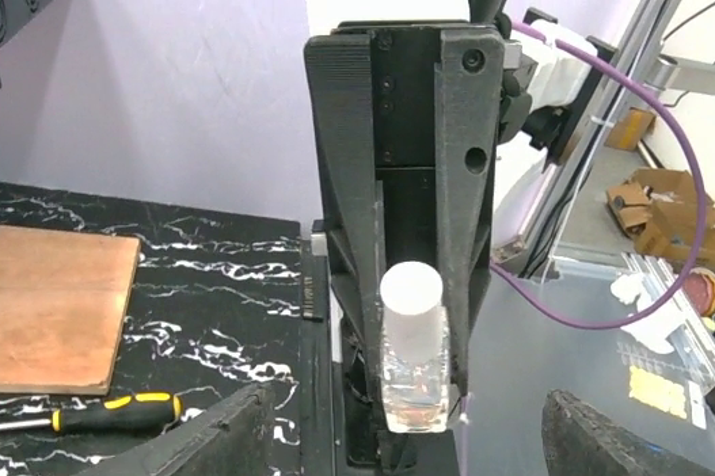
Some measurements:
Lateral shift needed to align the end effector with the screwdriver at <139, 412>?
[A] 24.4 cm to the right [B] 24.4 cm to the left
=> [B] 24.4 cm to the left
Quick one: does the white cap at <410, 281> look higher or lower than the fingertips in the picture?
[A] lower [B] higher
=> [B] higher
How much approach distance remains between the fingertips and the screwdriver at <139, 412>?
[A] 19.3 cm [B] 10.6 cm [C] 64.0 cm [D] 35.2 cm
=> [A] 19.3 cm
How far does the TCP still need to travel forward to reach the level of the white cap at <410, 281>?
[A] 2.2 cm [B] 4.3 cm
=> [A] 2.2 cm
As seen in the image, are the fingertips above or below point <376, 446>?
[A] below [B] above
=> [B] above
